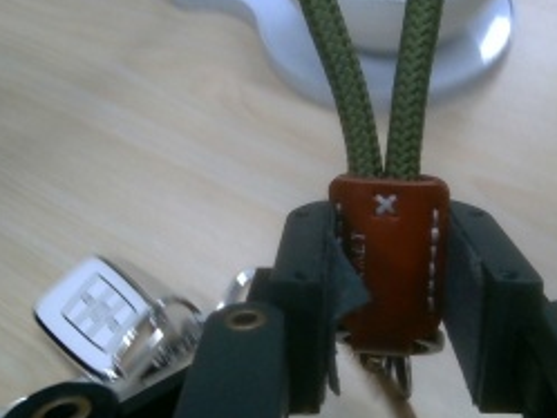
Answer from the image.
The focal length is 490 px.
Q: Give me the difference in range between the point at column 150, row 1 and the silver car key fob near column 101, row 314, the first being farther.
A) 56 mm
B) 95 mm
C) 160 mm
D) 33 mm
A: C) 160 mm
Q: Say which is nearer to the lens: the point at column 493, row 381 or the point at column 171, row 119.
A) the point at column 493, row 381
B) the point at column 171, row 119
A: A) the point at column 493, row 381
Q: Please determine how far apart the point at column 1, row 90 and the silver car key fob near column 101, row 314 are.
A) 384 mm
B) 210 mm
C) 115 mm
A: B) 210 mm
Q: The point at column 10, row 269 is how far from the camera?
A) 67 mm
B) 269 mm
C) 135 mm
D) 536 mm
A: B) 269 mm
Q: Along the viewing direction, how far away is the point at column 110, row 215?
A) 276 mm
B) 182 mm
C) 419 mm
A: A) 276 mm
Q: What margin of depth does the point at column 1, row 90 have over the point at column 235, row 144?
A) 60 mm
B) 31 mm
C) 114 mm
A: A) 60 mm
